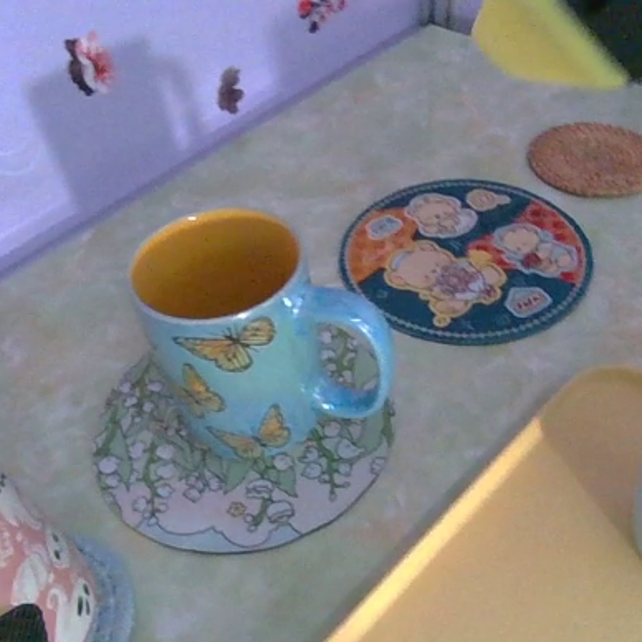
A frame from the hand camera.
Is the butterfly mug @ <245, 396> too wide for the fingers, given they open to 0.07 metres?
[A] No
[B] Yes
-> [B]
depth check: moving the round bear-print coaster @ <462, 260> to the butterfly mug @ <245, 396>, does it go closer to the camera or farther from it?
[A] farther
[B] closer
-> [B]
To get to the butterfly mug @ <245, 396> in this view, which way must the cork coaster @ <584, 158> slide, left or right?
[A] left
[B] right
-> [A]
